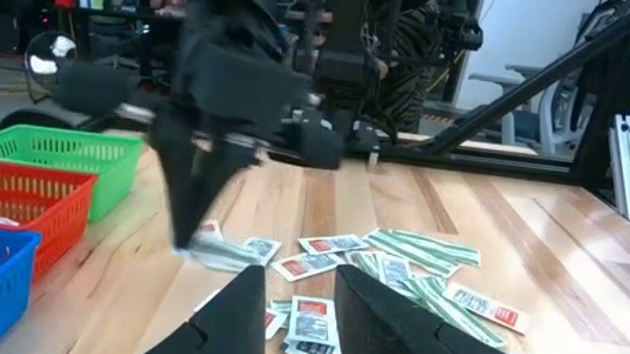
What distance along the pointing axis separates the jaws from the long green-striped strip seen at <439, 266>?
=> around 0.272 meters
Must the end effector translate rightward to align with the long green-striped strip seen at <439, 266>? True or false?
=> true
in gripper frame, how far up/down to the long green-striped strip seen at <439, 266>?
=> down 0.133 meters
